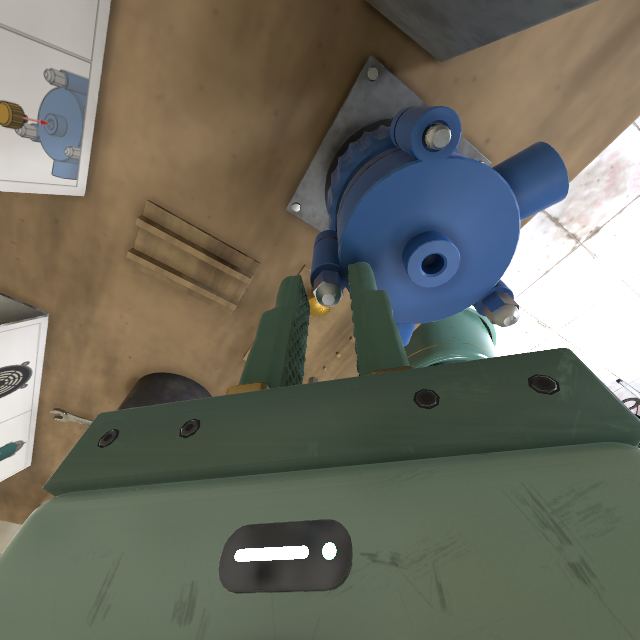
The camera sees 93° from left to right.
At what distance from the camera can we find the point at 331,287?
5.52 inches

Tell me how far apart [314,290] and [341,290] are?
0.013m

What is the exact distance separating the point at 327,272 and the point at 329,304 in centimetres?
1.8

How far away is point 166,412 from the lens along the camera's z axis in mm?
72

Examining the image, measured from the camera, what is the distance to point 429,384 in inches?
2.38

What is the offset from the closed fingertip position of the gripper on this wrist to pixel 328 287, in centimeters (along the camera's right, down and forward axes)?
(0.0, 0.2, -1.2)

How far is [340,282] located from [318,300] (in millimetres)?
16

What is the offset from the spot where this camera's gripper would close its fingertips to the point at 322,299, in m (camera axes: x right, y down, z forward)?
(-0.003, 0.007, -0.010)

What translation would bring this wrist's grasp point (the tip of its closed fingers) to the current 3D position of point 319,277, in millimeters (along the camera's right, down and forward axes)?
(-4, -4, -2)

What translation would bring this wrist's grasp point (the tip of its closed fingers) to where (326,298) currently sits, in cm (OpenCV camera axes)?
(-0.1, 0.7, -1.1)

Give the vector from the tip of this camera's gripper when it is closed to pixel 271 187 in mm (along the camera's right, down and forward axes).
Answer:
(-49, -106, 126)

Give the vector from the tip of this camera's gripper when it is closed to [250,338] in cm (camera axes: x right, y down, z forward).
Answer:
(-9.3, 4.1, 23.2)

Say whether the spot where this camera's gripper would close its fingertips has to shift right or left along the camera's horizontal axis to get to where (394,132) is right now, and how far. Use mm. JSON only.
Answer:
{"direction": "right", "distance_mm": 33}

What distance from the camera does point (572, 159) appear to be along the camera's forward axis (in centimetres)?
25.8

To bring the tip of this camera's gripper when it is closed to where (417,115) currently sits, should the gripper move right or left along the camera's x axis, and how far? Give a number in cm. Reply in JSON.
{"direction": "right", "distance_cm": 3.5}

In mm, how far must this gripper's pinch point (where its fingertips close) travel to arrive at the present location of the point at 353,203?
41

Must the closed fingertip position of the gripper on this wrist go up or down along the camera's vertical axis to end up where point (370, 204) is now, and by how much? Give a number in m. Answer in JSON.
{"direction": "up", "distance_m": 0.035}

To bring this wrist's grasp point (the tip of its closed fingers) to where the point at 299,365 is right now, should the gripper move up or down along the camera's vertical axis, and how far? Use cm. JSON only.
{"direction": "down", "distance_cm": 3.4}

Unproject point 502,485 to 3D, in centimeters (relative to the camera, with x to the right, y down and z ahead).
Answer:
(2.6, 2.3, 4.3)

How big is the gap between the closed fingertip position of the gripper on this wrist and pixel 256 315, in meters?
0.226
